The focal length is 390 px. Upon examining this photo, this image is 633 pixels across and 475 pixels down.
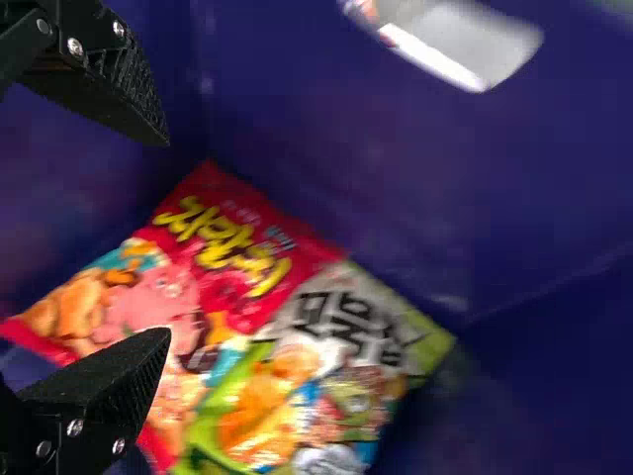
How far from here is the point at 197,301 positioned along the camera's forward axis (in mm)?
324

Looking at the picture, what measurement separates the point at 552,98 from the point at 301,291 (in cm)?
24.7

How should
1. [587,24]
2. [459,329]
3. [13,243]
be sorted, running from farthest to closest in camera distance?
1. [459,329]
2. [13,243]
3. [587,24]

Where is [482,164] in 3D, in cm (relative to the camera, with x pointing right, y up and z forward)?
(10.3, 4.5, 24.8)

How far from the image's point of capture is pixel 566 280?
272 millimetres

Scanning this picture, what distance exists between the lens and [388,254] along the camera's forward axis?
363 millimetres

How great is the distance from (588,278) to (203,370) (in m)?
0.29

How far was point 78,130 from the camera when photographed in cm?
25.7

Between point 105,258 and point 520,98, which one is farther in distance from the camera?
point 105,258

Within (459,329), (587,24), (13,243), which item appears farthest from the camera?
(459,329)

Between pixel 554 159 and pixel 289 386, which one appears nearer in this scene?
pixel 554 159

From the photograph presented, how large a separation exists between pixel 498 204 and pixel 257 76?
0.20 meters

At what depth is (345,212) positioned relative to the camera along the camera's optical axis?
354 mm

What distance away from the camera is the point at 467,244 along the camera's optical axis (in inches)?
11.90

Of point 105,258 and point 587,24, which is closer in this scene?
point 587,24

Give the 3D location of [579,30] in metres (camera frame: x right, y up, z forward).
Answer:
(0.117, 0.093, 0.176)

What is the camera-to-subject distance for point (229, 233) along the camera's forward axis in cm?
35.9

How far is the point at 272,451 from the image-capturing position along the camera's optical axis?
29.7cm

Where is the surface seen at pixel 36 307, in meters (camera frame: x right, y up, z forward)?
(-0.225, -0.057, 0.305)

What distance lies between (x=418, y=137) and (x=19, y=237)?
0.28 m

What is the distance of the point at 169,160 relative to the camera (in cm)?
36.1

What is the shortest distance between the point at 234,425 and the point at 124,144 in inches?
9.26

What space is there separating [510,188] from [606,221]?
0.184 feet
